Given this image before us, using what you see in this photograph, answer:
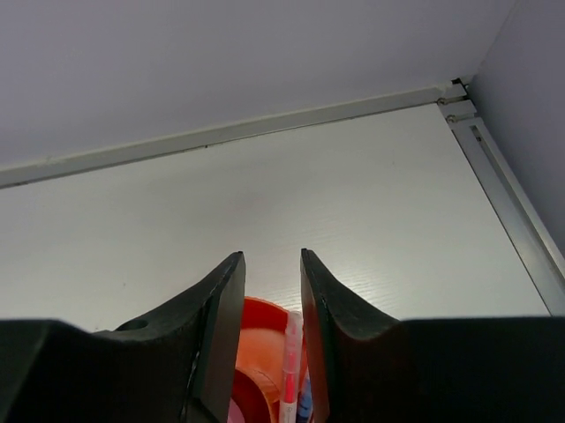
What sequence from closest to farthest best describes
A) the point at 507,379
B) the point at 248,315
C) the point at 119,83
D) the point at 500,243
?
the point at 507,379
the point at 248,315
the point at 500,243
the point at 119,83

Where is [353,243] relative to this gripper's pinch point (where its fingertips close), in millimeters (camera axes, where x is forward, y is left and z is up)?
(201, -75, -10)

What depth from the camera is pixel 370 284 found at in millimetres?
331

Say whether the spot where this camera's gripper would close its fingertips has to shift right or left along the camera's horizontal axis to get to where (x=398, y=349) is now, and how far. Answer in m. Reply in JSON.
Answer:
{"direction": "right", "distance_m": 0.016}

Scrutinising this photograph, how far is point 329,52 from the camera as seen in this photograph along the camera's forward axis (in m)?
0.39

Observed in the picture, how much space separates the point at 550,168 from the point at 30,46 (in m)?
0.53

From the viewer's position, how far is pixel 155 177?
0.40 meters

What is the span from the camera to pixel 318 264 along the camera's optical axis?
0.12 metres

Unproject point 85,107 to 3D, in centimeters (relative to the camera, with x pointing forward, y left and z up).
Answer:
(38.7, 22.3, 11.9)

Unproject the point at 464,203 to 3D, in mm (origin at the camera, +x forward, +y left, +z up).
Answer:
(366, -190, 12)

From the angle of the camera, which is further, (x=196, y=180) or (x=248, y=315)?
(x=196, y=180)

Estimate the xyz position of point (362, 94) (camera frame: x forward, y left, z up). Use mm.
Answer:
(455, -102, 156)

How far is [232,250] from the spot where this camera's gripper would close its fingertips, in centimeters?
20.9

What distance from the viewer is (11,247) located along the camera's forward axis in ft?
1.19

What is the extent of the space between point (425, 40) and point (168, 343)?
0.45m

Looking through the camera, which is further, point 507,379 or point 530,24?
point 530,24

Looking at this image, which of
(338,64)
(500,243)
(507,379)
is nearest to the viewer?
(507,379)

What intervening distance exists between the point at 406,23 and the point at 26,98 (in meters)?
0.41

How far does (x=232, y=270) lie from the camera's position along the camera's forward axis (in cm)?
11.7

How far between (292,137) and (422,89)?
0.19m

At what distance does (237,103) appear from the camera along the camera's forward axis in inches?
16.73

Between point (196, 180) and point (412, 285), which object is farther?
point (196, 180)

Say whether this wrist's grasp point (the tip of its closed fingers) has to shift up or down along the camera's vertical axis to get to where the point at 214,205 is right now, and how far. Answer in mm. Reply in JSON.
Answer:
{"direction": "up", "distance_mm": 28}

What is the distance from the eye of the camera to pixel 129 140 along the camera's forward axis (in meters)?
0.44

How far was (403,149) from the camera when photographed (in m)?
0.40

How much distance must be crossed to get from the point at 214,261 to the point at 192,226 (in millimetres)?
47

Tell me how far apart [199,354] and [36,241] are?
38.1 centimetres
